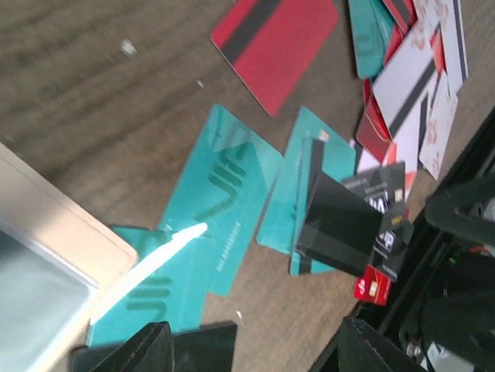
Question: How far is the red credit card @ (272,34) in front of your fingers, counting only the gripper's forward direction (cm)? Roughly is fine.
Answer: approx. 14 centimeters

Question: How far is the black card @ (340,226) from where the fingertips are (cm)? Roughly is fine.
Answer: approx. 17 centimeters

Question: Report the horizontal and vertical correction that brings the gripper in line with the red credit card @ (272,34). Measure in cm. Roughly is fine.
Answer: right 1 centimeter, then up 8 centimeters

